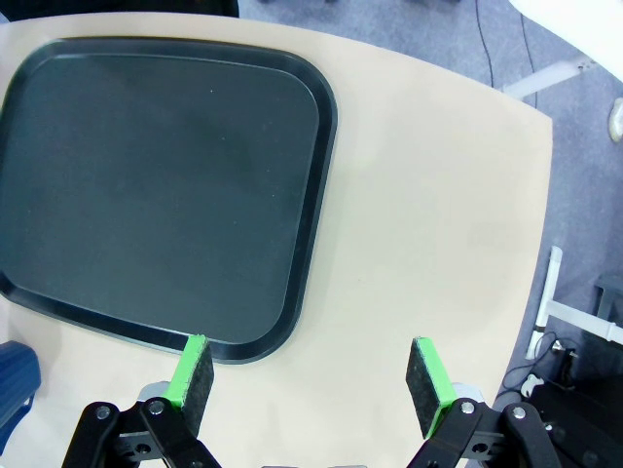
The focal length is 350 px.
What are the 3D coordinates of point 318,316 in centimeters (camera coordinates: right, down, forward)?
(0.6, 6.6, 30.9)

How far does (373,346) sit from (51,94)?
1.335ft

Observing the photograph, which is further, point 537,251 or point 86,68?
point 537,251

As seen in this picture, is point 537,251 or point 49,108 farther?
point 537,251

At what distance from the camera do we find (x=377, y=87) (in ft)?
0.970

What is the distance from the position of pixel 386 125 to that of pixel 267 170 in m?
0.115

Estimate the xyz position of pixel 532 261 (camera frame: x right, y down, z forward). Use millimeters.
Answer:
(238, 21, 327)

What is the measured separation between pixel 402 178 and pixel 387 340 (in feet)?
0.493

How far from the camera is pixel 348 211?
0.994 ft

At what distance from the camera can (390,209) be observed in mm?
306

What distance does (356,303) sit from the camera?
31.1cm

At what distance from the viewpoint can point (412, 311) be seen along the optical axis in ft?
1.040

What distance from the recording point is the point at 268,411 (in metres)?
0.312

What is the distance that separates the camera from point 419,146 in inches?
11.96

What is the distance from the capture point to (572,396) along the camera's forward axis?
3.553 feet

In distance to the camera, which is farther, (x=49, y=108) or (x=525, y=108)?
(x=525, y=108)

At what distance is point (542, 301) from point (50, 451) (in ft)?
5.486

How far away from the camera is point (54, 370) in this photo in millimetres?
285

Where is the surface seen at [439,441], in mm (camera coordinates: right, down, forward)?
(32, 50, 75)

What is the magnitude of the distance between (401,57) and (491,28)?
53.15 inches

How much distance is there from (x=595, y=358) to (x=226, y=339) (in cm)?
202.4
